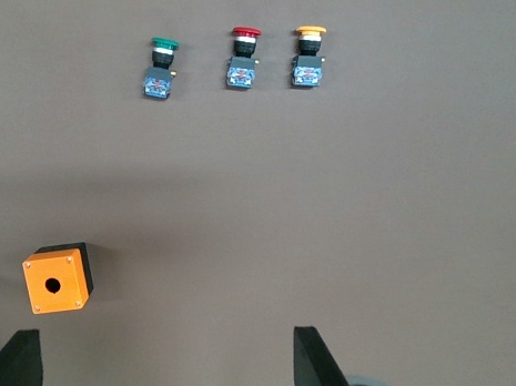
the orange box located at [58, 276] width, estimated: 3.4in
